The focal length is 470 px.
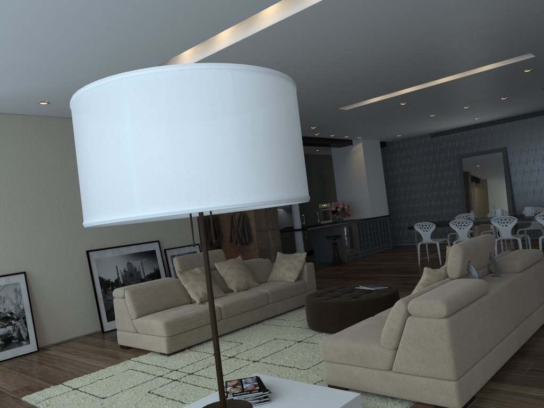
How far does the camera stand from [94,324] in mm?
6503

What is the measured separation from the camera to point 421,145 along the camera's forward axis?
1305 centimetres

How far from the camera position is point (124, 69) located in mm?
4875

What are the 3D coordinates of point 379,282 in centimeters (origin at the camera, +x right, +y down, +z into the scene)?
(178, 130, 780)

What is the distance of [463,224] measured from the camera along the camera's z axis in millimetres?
8583

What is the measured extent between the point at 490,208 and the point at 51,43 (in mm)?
10805

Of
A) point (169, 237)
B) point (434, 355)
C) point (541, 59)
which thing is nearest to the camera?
point (434, 355)

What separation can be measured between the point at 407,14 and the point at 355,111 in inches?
167

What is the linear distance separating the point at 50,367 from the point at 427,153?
10814mm

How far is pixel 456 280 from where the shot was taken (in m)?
3.42

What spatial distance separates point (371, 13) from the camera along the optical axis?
418cm

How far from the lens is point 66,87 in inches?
206

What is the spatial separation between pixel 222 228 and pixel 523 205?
7.28 meters

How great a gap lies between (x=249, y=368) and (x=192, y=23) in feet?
9.80

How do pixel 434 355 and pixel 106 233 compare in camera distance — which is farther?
pixel 106 233

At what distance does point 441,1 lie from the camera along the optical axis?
4113mm

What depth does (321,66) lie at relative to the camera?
5.56 m

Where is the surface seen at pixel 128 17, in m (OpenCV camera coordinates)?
(-1.13, -1.46, 3.69)

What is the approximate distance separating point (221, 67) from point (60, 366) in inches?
189

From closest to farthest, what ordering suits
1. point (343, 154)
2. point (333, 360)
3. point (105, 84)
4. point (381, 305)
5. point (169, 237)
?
point (105, 84), point (333, 360), point (381, 305), point (169, 237), point (343, 154)

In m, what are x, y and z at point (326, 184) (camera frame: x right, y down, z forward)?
(1.72, -0.61, 14.76)

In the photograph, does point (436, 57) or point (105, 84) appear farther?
point (436, 57)

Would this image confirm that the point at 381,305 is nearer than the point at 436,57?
Yes
